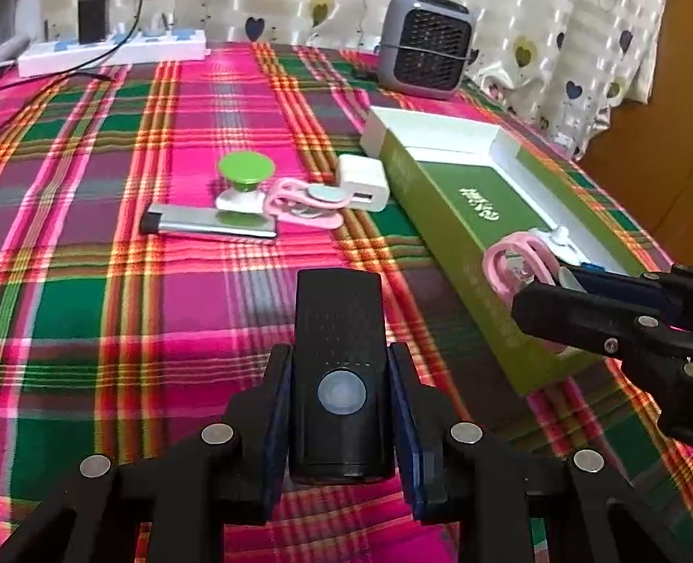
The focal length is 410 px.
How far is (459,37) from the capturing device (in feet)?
1.39

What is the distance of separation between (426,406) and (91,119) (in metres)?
0.35

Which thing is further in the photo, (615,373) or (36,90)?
(36,90)

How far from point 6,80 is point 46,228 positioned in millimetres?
347

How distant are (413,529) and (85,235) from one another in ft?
0.72

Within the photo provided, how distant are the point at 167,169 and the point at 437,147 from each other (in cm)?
23.4

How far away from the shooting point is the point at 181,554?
1.92 inches

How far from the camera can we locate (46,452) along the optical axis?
0.382 ft

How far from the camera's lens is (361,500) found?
0.14 meters

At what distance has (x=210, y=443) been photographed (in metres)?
0.08

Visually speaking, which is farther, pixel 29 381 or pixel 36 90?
pixel 36 90

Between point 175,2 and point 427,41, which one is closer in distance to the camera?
point 427,41

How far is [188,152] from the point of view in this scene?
0.904ft

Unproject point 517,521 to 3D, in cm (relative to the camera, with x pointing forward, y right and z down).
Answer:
(5.6, 2.9, 4.1)

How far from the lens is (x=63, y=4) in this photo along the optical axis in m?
0.45

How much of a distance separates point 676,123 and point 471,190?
0.90 m

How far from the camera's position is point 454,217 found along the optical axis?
8.83 inches

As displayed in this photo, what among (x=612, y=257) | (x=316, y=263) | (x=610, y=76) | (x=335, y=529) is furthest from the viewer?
(x=610, y=76)

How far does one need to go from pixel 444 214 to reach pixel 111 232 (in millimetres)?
193

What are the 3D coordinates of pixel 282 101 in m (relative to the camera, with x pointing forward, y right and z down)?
(0.375, -0.063, -0.179)

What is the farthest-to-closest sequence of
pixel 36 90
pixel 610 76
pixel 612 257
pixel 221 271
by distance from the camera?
1. pixel 610 76
2. pixel 36 90
3. pixel 612 257
4. pixel 221 271

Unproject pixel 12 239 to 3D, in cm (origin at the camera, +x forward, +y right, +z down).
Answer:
(17.9, -19.5, -2.0)

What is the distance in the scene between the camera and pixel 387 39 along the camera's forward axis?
421 mm
